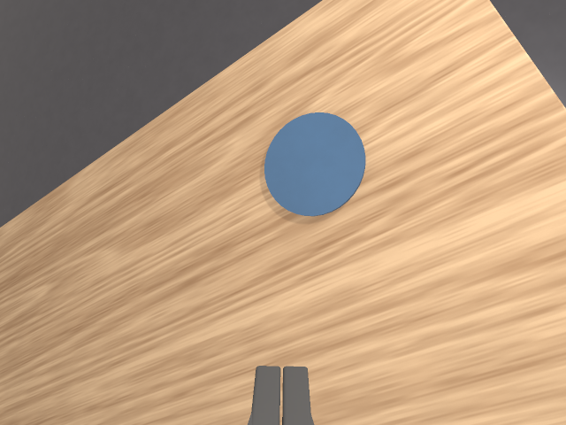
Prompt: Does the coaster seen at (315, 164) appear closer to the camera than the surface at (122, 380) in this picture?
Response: Yes.

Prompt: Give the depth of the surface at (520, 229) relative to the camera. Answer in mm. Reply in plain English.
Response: In this image, the depth of the surface at (520, 229) is roughly 262 mm.

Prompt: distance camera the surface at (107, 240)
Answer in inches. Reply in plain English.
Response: The camera sees the surface at (107, 240) at a depth of 16.9 in.

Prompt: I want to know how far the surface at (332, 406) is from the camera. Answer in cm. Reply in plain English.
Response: From the lens, the surface at (332, 406) is about 30.2 cm away.

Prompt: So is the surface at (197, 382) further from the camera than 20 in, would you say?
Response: No.

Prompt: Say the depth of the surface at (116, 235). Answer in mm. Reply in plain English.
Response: The z-distance from the camera to the surface at (116, 235) is 426 mm.

